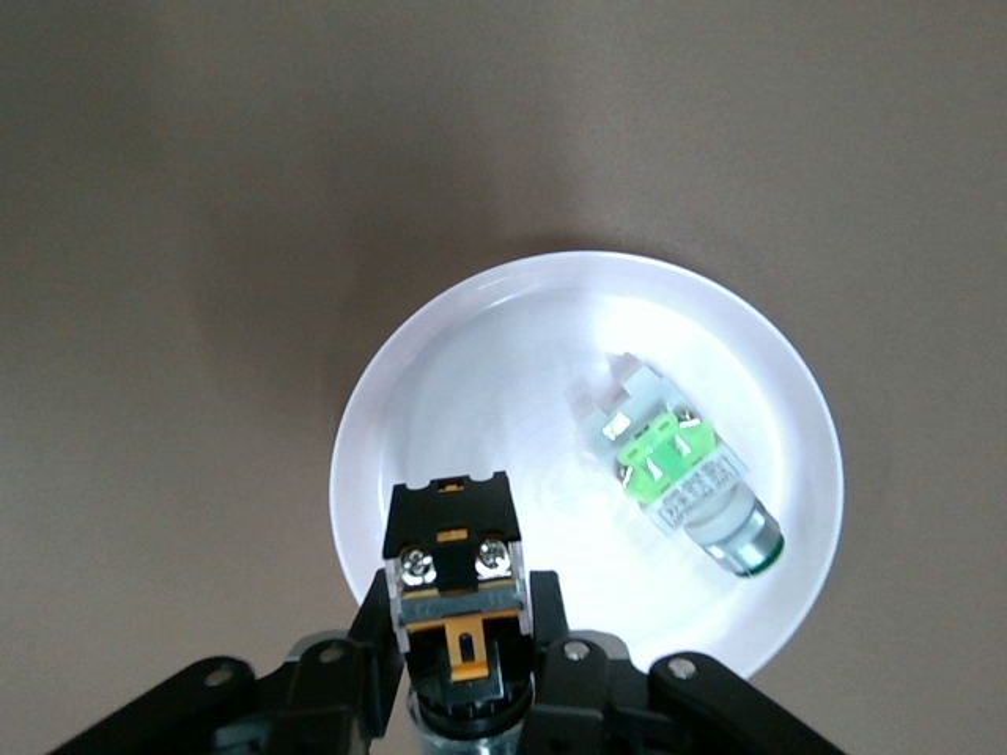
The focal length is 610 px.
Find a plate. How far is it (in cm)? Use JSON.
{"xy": [466, 392], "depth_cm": 22.7}
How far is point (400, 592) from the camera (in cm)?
12.1
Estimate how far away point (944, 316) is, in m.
0.218
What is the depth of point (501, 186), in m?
0.215
